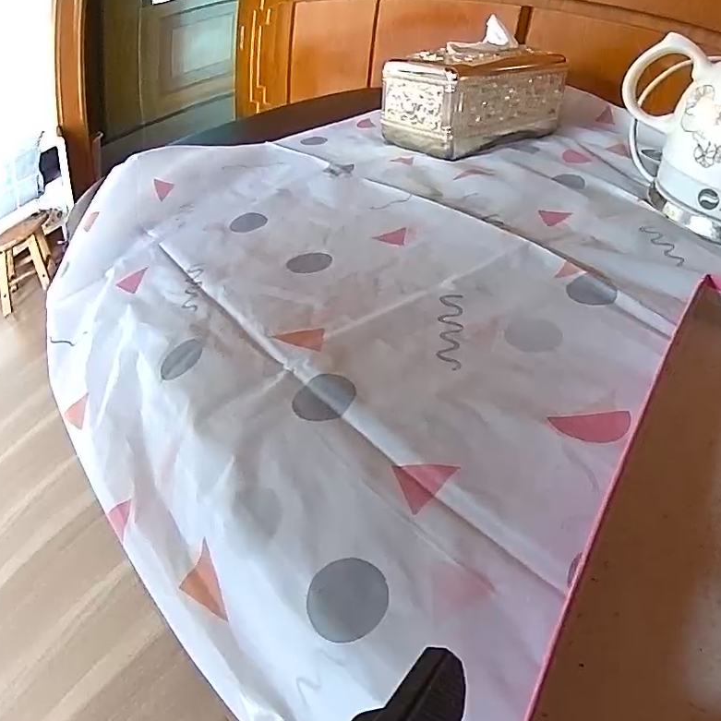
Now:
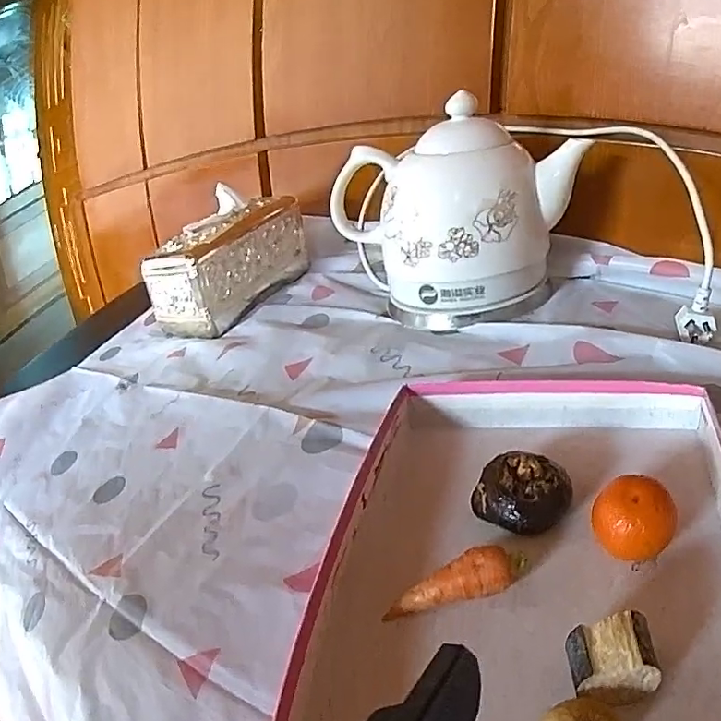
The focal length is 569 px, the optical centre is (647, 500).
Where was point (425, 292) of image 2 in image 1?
[706, 195]
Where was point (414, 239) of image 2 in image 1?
[716, 142]
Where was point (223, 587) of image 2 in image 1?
[467, 403]
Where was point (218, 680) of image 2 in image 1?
[451, 503]
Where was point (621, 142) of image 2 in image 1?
out of view
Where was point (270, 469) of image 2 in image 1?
[528, 301]
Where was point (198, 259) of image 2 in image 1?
[460, 77]
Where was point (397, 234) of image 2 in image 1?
[698, 131]
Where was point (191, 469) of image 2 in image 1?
[424, 271]
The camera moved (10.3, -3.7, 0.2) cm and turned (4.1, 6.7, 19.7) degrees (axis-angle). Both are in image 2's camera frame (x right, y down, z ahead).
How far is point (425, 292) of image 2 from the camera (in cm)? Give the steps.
Match in image 1: (706, 195)
Lens distortion: too large to triangulate
Depth by eye ~ 42.1 cm
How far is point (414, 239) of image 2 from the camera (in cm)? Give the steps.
Match in image 1: (716, 142)
Lens distortion: too large to triangulate
Depth by eye ~ 38.9 cm
